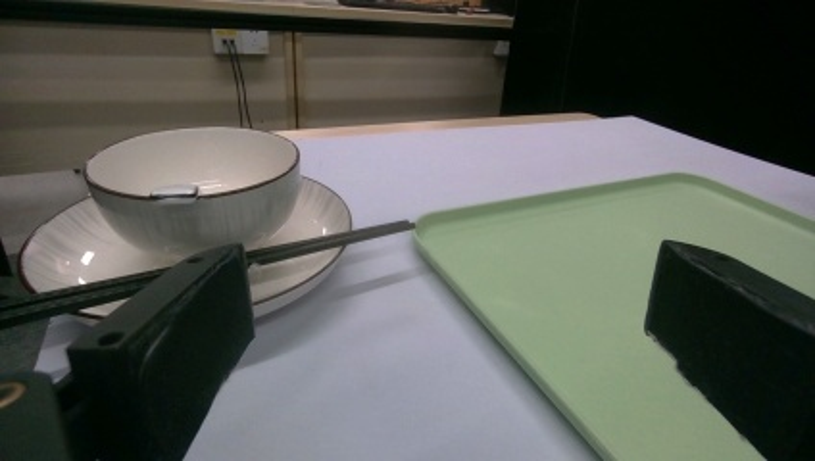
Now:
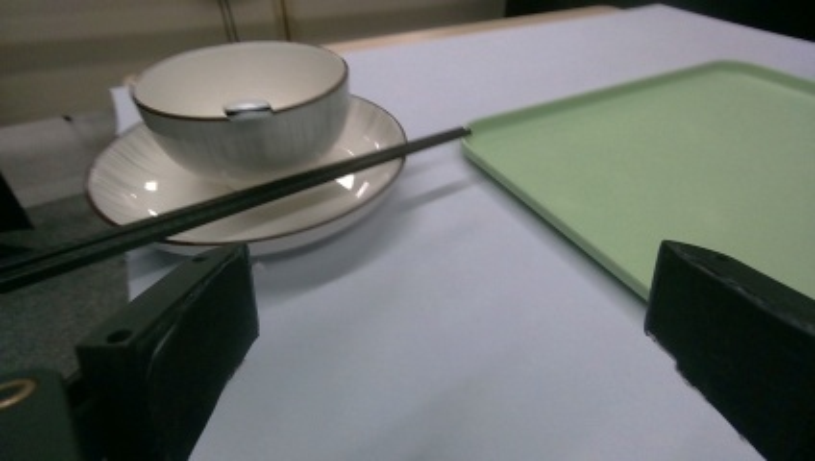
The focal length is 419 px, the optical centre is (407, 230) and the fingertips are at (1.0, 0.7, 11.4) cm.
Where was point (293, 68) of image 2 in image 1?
[253, 152]
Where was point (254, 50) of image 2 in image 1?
[217, 134]
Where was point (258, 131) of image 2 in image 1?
[191, 213]
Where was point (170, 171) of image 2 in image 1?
[117, 241]
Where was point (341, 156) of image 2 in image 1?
[285, 239]
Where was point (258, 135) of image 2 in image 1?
[192, 216]
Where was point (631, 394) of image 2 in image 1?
out of view
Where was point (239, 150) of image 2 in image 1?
[173, 229]
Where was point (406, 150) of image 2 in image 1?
[348, 239]
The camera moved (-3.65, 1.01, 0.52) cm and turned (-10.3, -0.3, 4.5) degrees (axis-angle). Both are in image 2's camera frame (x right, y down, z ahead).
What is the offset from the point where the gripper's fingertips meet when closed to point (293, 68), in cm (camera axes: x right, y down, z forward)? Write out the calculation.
Match in image 1: (253, 152)
Lens distortion: small
Corrected for the turn = (253, 152) rotated by (10.3, 0.3, -4.5) degrees = (239, 84)
Shift in x = 239 - 293 = -54 px
Pixels from centre = 239 - 407 = -168 px
Depth = (focal length * move right - pixels from centre * move ahead) / shift = (419 * (-3.65) - (-168) * 0.52) / (-54) = (-1529.35 - (-87.36)) / (-54) = -1441.99 / (-54) = 26.7 cm
Right of the camera ~ -7.4 cm
Down from the camera ~ -10.5 cm
From the fingertips = (right, down, depth) - fingertips = (-7.4, -10.5, 26.7) - (1.0, 0.7, 11.4) = (-8.4, -11.2, 15.3) cm
Between the fingers? no
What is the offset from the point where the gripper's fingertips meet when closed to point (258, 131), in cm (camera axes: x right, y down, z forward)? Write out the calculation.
Match in image 1: (191, 213)
Lens distortion: small
Corrected for the turn = (191, 213) rotated by (10.3, 0.3, -4.5) degrees = (186, 154)
Shift in x = 186 - 258 = -72 px
Pixels from centre = 186 - 407 = -221 px
Depth = (focal length * move right - pixels from centre * move ahead) / shift = (419 * (-3.65) - (-221) * 0.52) / (-72) = (-1529.35 - (-114.92)) / (-72) = -1414.43 / (-72) = 19.6 cm
Right of the camera = (x - centre x) * depth / focal length = (258 - 407) * 19.6 / 419 = -7.0 cm
Down from the camera = (y - centre y) * depth / focal length = (131 - 230) * 19.6 / 419 = -4.6 cm
From the fingertips = (right, down, depth) - fingertips = (-7.0, -4.6, 19.6) - (1.0, 0.7, 11.4) = (-8.0, -5.3, 8.2) cm
Between the fingers? no
